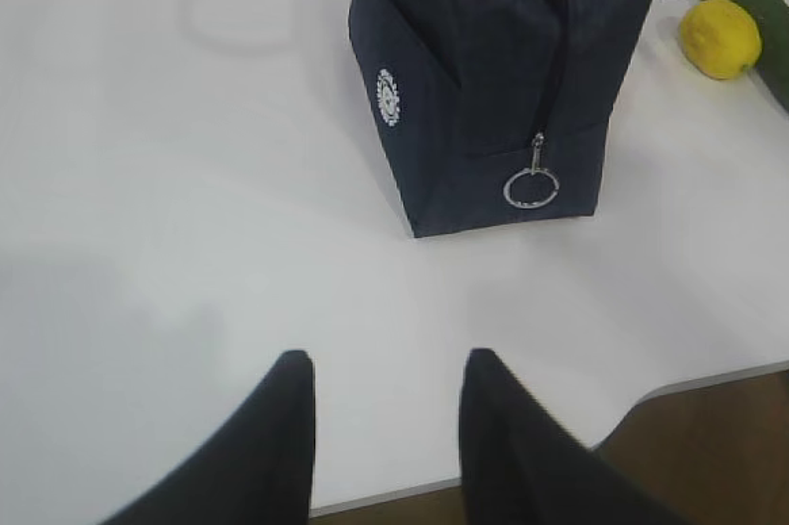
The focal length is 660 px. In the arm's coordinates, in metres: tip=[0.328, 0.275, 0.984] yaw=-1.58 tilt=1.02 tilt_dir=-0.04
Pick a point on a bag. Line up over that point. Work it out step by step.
Bag: at (497, 27)
Going straight down, the gripper lands: below the picture
Offset right in the picture ≈ 0.056 m
Offset up in the picture ≈ 0.208 m
Picture right, in the arm's axes = (cos(yaw), sin(yaw)) = (cos(-1.58), sin(-1.58)) = (-0.009, -1.000)
Picture up, in the arm's axes = (-sin(yaw), cos(yaw)) = (1.000, -0.009)
Move = offset right · picture right + offset up · picture up = 0.056 · (-0.009, -1.000) + 0.208 · (1.000, -0.009) = (0.207, -0.058) m
New position = tip + move = (0.328, 0.275) + (0.207, -0.058) = (0.535, 0.217) m
Distance to move = √(0.207² + (-0.058)²) = 0.215 m
Already lined up (within 0.02 m)? 0.215 ≥ 0.02, so no
